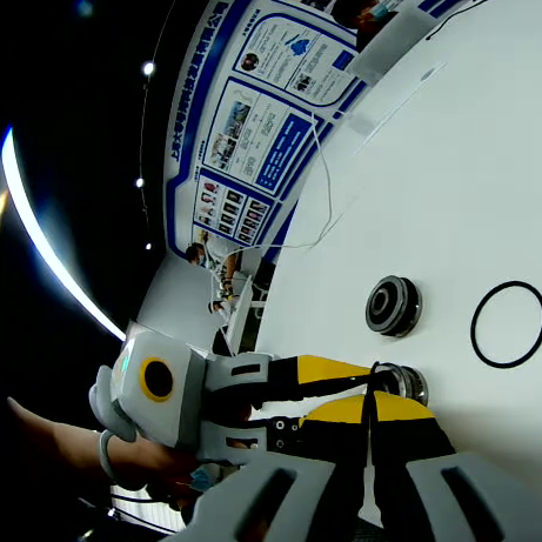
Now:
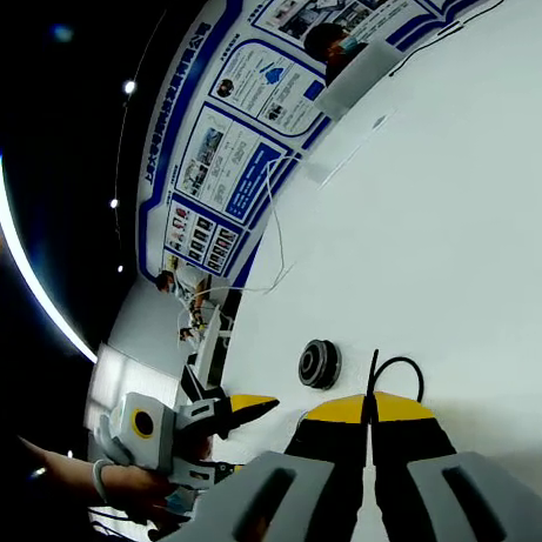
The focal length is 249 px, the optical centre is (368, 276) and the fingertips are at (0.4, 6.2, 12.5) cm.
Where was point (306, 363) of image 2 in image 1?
[378, 304]
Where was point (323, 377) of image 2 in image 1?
[401, 320]
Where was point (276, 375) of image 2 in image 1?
[327, 332]
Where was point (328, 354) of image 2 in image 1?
[409, 292]
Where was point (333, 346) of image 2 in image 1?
[411, 284]
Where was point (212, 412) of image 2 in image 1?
[264, 376]
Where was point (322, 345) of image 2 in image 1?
[400, 281]
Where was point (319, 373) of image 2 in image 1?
[397, 313]
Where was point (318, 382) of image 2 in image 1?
[394, 327]
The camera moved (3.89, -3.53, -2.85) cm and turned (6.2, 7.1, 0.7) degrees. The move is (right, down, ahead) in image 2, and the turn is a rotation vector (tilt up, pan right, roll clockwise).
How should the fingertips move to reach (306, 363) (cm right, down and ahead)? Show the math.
Match in image 1: (378, 304)
Lens distortion: too large to triangulate
Depth ≈ 20.2 cm
Right of the camera ≈ -5.4 cm
Down from the camera ≈ 7.6 cm
Offset = (right, down, depth) - fingertips = (-5.4, 7.6, 20.2) - (0.4, 6.2, 12.5) = (-5.8, 1.4, 7.7) cm
Would the fingertips close on that exact spot? no
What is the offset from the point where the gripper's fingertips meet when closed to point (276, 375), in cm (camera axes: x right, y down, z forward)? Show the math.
Match in image 1: (327, 332)
Lens distortion: too large to triangulate
Depth ≈ 28.7 cm
Right of the camera ≈ -11.8 cm
Down from the camera ≈ 12.8 cm
Offset = (right, down, depth) - fingertips = (-11.8, 12.8, 28.7) - (0.4, 6.2, 12.5) = (-12.2, 6.6, 16.2) cm
Would the fingertips close on that exact spot? no
